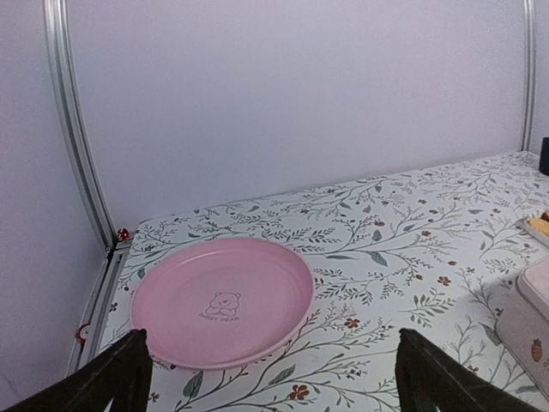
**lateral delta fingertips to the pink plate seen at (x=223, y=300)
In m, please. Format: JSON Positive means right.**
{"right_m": -0.054}

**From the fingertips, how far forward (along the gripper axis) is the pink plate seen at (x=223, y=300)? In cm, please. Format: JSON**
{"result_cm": 16.7}

